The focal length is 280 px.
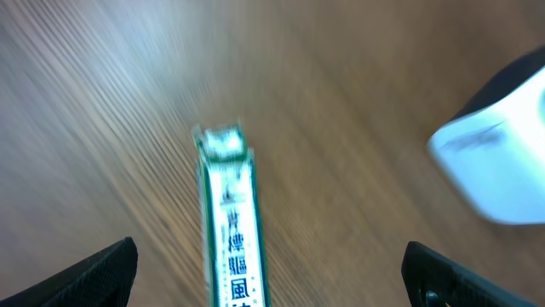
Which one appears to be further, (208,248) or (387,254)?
(387,254)

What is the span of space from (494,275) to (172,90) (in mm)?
269

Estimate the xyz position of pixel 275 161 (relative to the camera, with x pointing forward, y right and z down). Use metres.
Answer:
(0.178, 0.004, 0.006)

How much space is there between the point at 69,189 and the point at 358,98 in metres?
0.191

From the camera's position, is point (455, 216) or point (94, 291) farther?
point (455, 216)

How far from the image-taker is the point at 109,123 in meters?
0.155

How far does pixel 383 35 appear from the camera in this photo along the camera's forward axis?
22.1 centimetres

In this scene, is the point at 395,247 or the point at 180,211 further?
the point at 395,247

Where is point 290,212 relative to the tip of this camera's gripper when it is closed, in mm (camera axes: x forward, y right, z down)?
(80, 13, 3)

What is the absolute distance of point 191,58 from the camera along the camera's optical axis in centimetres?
17.5

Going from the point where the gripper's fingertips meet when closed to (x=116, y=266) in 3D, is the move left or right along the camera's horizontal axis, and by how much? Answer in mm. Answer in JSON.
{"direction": "left", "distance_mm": 46}

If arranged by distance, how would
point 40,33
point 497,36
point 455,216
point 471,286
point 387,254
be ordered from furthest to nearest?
point 497,36
point 455,216
point 387,254
point 40,33
point 471,286

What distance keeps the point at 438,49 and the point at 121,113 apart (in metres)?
0.251

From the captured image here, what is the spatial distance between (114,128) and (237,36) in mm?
97

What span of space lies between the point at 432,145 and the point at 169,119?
0.623 feet

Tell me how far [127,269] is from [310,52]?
0.173 metres

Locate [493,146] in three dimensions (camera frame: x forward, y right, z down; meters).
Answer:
(0.173, 0.141, -0.004)

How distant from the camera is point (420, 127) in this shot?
21.5 centimetres

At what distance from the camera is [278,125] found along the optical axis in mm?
183

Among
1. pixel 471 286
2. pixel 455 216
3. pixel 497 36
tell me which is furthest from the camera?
pixel 497 36

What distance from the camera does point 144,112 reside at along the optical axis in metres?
0.161

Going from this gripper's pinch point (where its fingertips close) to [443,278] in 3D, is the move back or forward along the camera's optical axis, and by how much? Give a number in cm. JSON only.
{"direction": "back", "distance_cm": 2.1}

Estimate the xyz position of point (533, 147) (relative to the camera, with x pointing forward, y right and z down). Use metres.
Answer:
(0.160, 0.154, -0.003)

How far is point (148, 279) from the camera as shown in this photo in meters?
0.147

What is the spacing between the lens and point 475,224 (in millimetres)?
213

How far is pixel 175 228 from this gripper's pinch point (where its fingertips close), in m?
0.081

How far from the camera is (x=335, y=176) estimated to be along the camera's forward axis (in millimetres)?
188
